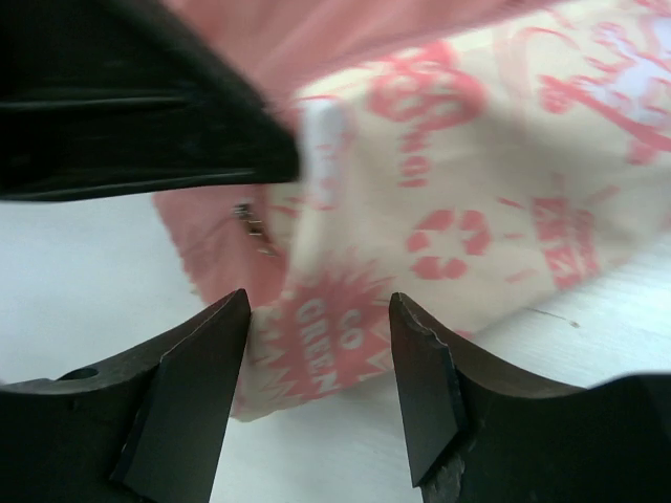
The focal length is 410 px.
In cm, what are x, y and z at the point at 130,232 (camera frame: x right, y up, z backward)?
(-14.2, 1.8, -28.1)

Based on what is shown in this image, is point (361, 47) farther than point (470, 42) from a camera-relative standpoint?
Yes

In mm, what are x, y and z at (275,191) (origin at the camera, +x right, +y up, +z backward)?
(-19, 21, -131)

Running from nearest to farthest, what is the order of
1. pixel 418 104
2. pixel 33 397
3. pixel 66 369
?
pixel 33 397
pixel 418 104
pixel 66 369

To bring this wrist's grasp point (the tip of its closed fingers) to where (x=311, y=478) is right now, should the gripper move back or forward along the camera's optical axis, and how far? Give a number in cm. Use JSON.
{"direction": "forward", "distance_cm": 5.6}

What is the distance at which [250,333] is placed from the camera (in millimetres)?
144

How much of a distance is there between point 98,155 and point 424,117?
0.09 metres

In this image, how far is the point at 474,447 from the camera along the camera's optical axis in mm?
64

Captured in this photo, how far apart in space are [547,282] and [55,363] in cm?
32.1

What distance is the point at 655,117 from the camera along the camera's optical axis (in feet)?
0.45

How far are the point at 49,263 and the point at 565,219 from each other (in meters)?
0.34

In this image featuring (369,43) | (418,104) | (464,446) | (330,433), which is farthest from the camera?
(369,43)

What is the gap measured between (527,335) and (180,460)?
150 millimetres

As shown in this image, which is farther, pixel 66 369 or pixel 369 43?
pixel 66 369

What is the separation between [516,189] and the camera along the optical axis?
0.14 meters

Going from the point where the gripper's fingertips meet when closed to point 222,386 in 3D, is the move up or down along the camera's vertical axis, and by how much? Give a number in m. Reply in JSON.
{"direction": "down", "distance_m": 0.020}

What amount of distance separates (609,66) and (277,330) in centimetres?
14.0

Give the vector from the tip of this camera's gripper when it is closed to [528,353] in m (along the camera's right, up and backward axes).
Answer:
(0.090, -0.025, -0.028)

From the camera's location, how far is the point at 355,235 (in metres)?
0.13

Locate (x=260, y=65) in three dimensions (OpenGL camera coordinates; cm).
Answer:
(-4.9, 12.5, -26.6)

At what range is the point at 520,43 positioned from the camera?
126 millimetres

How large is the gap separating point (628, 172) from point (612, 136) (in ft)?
0.06

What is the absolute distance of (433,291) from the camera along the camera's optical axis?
0.15 meters

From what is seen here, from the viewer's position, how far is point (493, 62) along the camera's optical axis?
0.12m

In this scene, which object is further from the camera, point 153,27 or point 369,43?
point 369,43

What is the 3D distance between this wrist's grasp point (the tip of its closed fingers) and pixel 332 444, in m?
0.10

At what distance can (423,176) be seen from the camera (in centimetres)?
13.1
